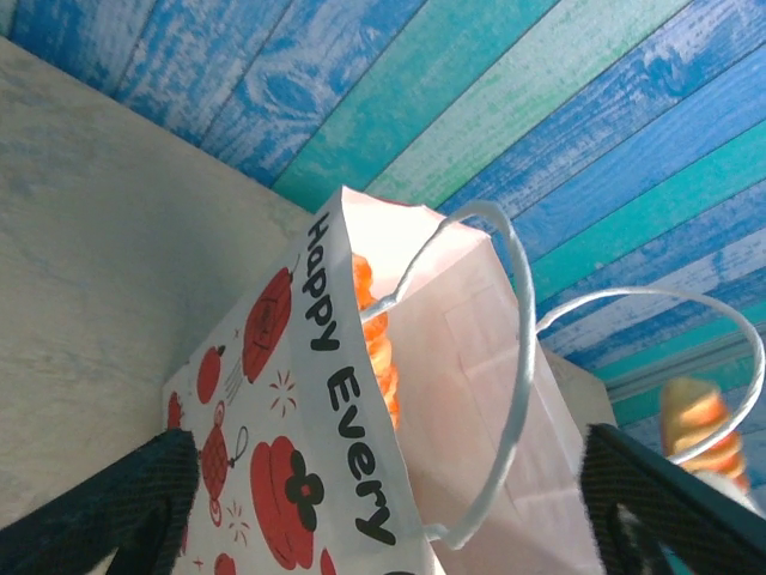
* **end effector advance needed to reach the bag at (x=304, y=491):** 6.5 centimetres.
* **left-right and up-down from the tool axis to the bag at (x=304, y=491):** Left: 3.5 centimetres and down: 9.2 centimetres.
